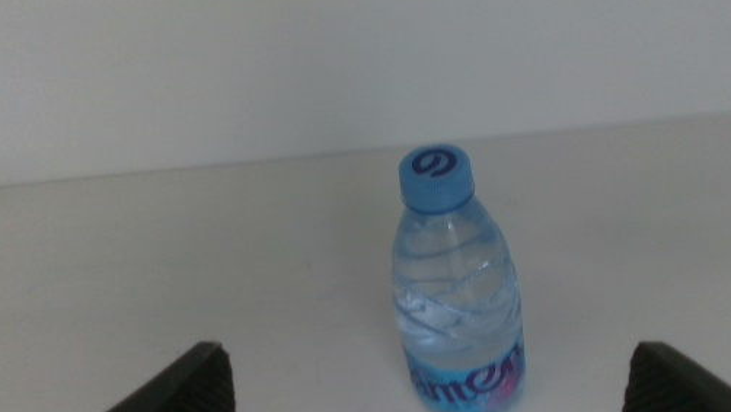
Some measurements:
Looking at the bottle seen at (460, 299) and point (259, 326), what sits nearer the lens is the bottle seen at (460, 299).
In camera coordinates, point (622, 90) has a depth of 520 millimeters.
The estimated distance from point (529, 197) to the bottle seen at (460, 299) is 234 millimeters.
